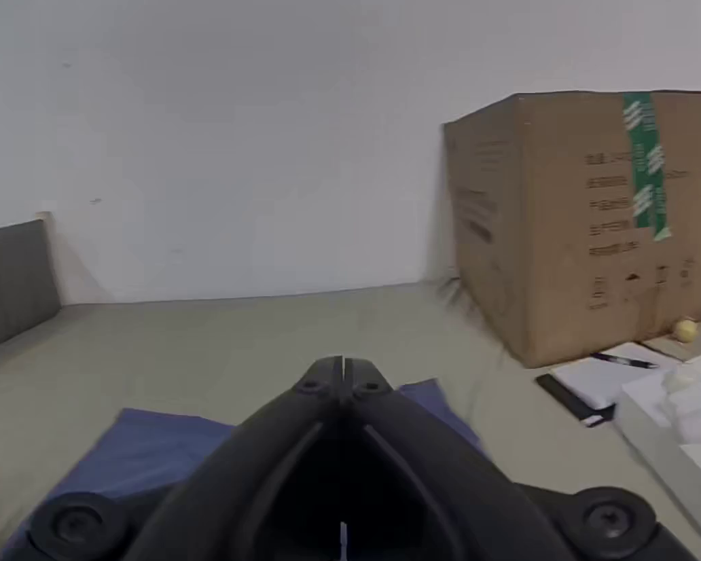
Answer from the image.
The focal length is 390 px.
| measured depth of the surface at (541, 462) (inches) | 18 |
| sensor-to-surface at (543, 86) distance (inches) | 42 |
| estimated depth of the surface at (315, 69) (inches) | 42 |
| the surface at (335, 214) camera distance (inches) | 48 |
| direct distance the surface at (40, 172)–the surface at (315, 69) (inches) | 46 |
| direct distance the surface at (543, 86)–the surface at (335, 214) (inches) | 32 |
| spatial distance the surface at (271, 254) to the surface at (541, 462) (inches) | 40 |
